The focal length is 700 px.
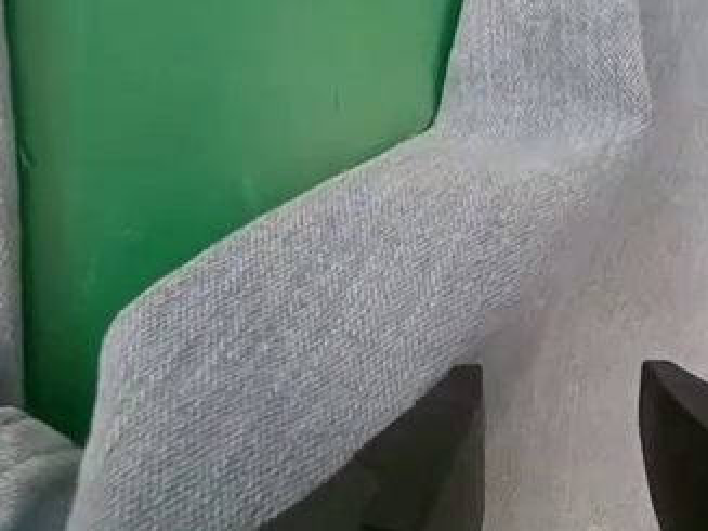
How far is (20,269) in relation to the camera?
0.137 meters

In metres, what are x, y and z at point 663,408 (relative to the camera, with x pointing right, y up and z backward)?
(0.041, -0.019, -0.087)

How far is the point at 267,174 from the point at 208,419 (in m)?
0.058

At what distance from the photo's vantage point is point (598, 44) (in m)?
0.137

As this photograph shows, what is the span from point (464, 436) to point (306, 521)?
2.8 cm

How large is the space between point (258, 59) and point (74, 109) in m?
0.035

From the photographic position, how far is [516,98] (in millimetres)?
142

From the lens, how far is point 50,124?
0.457 ft

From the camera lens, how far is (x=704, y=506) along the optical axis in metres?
0.074

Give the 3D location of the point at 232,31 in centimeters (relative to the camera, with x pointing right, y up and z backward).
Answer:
(-2.3, 4.6, -14.7)

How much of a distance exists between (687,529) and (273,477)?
0.193 ft

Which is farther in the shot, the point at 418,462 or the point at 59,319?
the point at 59,319

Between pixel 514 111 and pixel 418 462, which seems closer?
pixel 418 462

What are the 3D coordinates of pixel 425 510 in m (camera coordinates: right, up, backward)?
(0.007, -0.022, -0.064)

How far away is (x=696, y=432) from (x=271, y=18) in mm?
114

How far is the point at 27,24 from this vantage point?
0.453ft

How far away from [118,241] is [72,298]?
1.3cm

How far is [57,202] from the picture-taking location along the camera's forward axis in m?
0.140

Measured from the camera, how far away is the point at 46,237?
140 mm

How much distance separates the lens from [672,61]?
15.5 centimetres
